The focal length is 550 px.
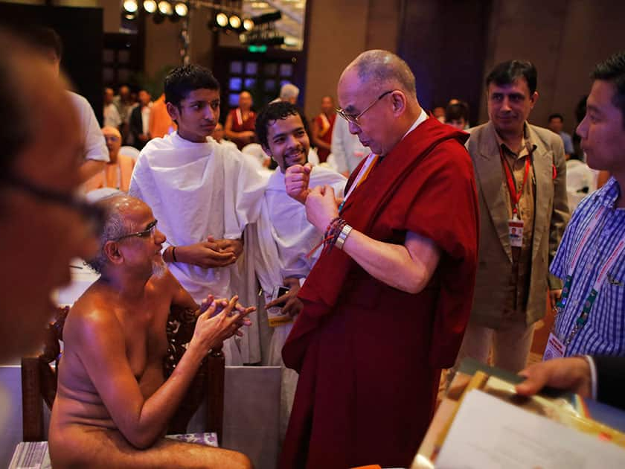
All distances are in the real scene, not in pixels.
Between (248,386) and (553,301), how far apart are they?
156 centimetres

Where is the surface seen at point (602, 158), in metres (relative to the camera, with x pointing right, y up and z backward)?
(0.74, 0.19, -1.42)

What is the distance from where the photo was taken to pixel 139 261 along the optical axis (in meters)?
1.73

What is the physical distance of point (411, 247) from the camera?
1.61 metres

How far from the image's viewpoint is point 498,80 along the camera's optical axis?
258cm

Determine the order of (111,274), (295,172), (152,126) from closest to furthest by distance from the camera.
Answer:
(111,274)
(295,172)
(152,126)

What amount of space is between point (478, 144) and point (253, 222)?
1112mm

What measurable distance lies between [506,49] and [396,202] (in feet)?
28.3

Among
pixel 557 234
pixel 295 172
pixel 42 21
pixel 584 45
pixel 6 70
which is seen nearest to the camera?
pixel 6 70

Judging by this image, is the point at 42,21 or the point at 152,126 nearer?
the point at 42,21

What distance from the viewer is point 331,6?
382 inches

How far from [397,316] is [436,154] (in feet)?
1.71

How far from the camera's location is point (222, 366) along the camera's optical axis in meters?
1.89

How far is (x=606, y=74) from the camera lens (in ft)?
4.62

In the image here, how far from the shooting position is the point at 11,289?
0.50m

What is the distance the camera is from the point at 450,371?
10.4 feet

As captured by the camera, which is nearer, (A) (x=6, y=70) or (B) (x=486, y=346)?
(A) (x=6, y=70)

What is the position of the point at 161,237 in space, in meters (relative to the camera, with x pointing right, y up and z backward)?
(-0.52, -0.01, -1.89)

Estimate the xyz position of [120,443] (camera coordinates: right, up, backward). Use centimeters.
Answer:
(-56, -61, -159)

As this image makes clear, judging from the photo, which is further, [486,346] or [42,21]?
[486,346]

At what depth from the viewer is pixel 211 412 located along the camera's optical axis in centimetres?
193

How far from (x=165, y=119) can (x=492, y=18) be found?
19.5 feet

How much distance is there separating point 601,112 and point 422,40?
881 cm
